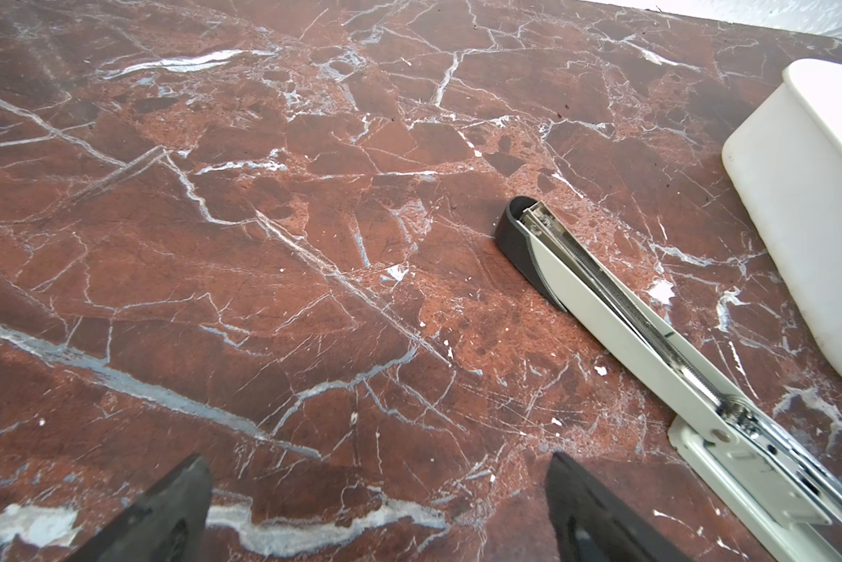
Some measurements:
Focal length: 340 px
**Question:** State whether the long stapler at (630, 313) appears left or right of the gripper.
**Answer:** Right

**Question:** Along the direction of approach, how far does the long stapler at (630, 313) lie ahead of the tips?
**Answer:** Roughly 8.8 centimeters

